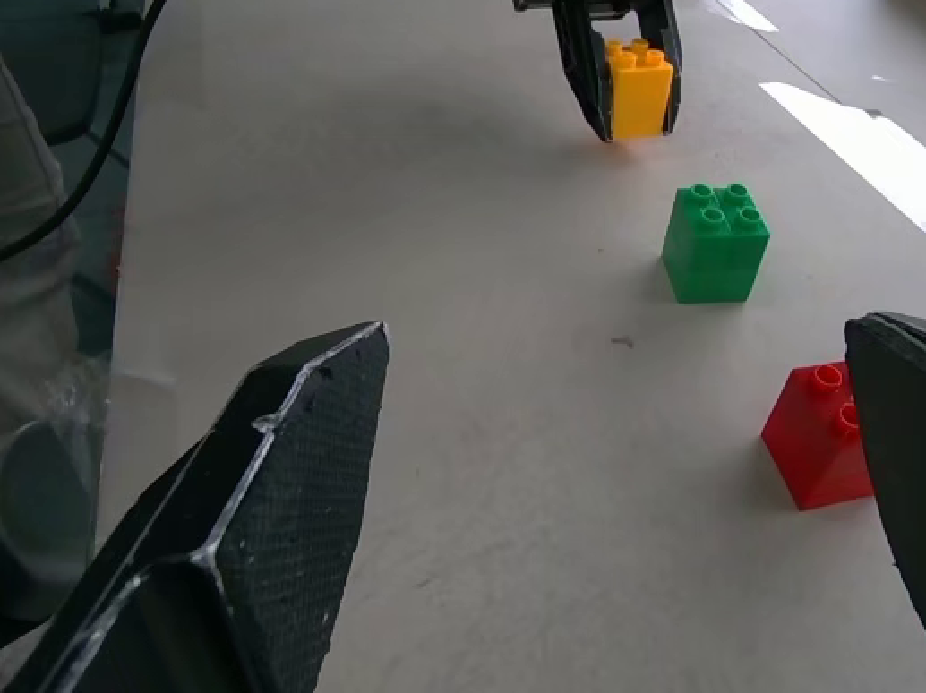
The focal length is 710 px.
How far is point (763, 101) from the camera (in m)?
0.424
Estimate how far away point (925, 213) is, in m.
0.352
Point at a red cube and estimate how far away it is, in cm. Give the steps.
Position in the image: (810, 434)
Opposite edges: (797, 368), (826, 504)
Apparent size = sqrt((826 - 797)^2 + (504 - 368)^2) = 139 px
Physical size: about 4.4 cm
Depth = focal length * physical size / apparent size = 710 * 4.4 / 139 = 22.5 cm
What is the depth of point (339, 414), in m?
0.083
